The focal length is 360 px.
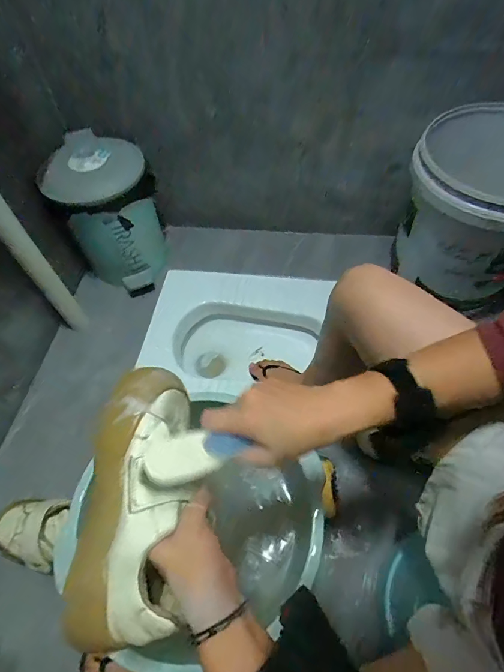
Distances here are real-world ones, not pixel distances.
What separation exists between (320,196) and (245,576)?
3.341 ft

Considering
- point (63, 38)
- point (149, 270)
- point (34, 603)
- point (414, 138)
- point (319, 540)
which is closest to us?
point (319, 540)

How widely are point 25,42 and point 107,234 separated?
1.332 ft

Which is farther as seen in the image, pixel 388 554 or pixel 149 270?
pixel 149 270

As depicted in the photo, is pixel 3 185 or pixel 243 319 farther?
pixel 243 319

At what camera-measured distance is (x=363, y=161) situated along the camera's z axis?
0.942 meters

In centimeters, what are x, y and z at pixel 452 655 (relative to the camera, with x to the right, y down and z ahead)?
(18.6, 29.7, 33.9)

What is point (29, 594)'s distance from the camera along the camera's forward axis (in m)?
0.683

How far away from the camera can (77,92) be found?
84.1cm

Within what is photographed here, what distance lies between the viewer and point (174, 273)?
1.098m

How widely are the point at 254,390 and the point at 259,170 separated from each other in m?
0.935

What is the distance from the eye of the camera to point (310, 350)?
1114 millimetres

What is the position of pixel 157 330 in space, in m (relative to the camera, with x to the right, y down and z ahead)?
(-0.277, -0.015, 1.068)

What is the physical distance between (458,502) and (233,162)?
39.49 inches

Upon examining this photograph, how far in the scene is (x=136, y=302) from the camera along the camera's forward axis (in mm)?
1055

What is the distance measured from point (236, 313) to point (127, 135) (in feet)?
1.787

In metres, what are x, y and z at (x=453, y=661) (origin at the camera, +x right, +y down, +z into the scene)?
(0.183, 0.297, 0.332)

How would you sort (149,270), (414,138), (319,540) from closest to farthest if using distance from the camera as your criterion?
(319,540) → (414,138) → (149,270)

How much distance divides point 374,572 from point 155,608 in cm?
58.9

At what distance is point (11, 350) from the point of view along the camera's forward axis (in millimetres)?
810

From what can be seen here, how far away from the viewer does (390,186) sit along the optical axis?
1.029 meters

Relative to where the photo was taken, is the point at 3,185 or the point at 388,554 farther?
the point at 3,185

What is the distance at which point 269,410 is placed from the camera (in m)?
0.320
